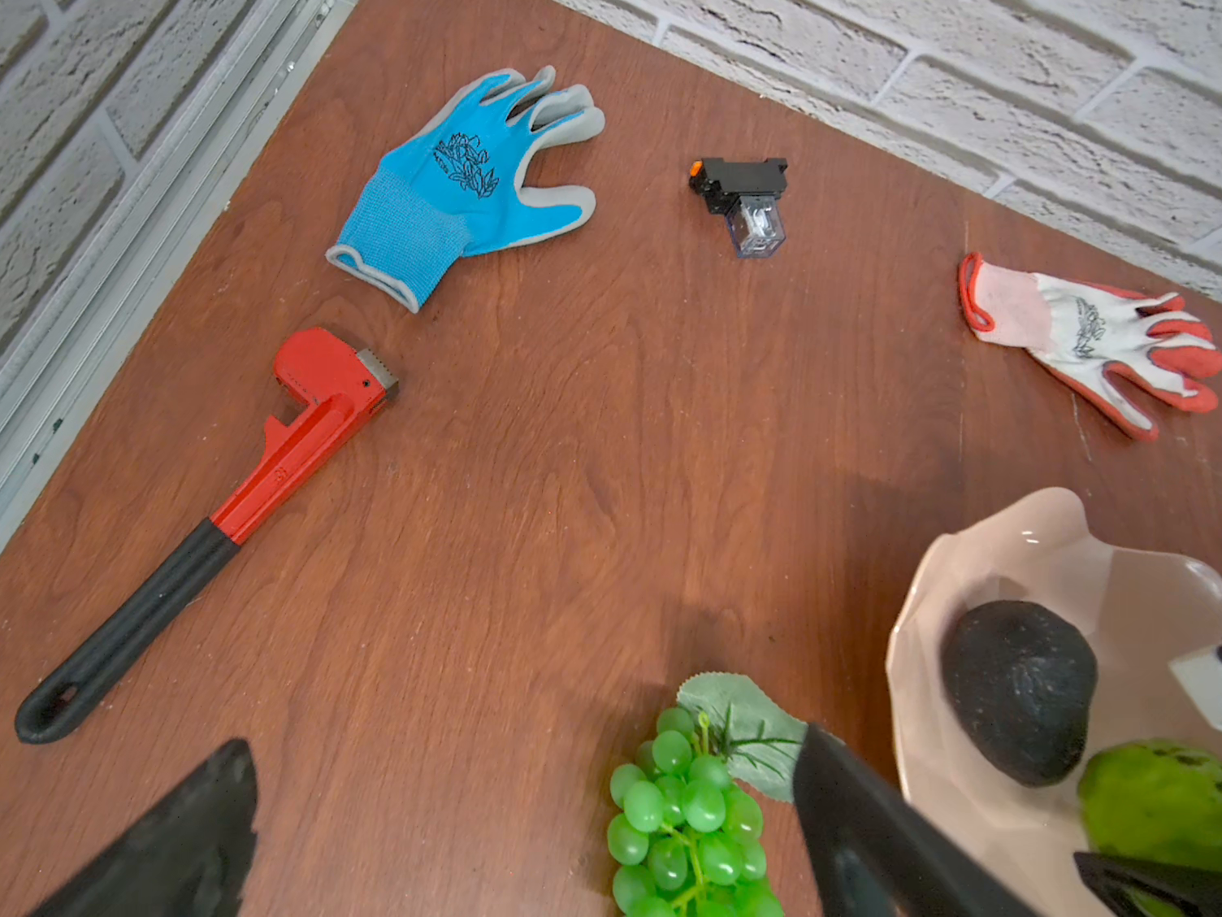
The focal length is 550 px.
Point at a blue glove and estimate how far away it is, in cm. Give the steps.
Pixel: (447, 203)
Endpoints: (430, 120), (498, 250)
Size in the image = √((498 - 430)² + (250 - 120)²) = 147 px
Actual size ≈ 9.6 cm
Distance from the camera = focal length · actual size / size in the image = 550 · 9.6 / 147 = 35.9 cm
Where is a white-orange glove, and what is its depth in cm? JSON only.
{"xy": [1086, 329], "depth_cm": 43.6}
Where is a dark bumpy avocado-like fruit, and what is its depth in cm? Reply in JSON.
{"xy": [1021, 671], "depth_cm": 28.8}
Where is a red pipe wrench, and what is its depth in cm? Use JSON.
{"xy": [339, 380], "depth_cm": 30.2}
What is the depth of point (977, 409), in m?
0.41
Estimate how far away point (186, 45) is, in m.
0.39
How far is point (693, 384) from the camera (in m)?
0.37
